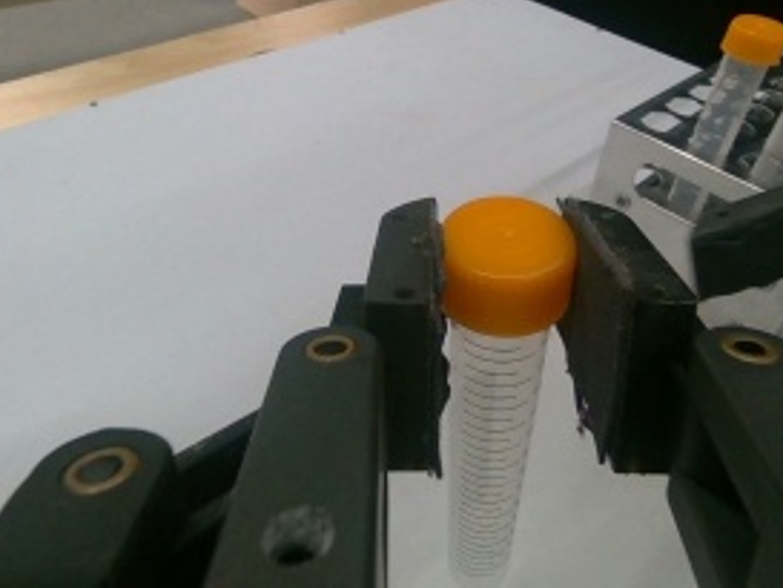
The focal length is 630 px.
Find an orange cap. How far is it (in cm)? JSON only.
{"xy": [509, 262], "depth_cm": 8.6}
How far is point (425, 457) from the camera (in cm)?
8.0
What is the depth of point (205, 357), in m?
0.25
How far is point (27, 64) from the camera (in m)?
1.77
